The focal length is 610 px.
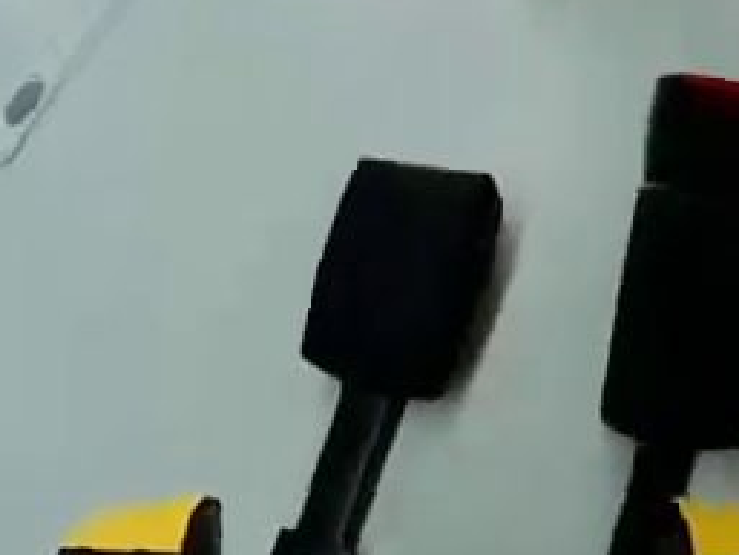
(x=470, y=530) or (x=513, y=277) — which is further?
(x=513, y=277)

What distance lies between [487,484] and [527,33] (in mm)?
187

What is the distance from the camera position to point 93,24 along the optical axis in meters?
0.372

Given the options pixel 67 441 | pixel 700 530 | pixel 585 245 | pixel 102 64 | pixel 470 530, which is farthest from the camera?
pixel 102 64

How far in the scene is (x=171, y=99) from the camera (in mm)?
301

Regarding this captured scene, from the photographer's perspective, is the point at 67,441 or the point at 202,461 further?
the point at 67,441

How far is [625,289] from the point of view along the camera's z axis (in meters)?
0.162

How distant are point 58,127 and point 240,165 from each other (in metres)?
0.152

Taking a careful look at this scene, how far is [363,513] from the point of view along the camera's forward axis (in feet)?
0.608

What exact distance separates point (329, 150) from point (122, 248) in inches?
4.24

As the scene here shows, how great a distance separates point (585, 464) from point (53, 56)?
1.353 ft

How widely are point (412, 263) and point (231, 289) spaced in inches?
3.39

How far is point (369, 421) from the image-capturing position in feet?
0.620

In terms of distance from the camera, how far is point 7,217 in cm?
31.1

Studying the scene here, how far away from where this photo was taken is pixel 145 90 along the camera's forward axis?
31.3 cm

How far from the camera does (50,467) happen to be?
0.232 m

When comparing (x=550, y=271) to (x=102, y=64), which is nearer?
(x=550, y=271)

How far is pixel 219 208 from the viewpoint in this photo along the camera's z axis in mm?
258

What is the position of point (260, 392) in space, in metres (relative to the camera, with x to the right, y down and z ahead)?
(-0.040, 0.042, 0.216)

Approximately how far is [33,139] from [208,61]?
13.3 centimetres

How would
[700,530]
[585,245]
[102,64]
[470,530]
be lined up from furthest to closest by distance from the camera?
[102,64] → [585,245] → [470,530] → [700,530]

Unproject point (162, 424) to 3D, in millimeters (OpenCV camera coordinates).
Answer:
(-81, 58, 223)

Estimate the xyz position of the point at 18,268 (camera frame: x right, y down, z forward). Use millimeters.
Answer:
(-188, 0, 289)
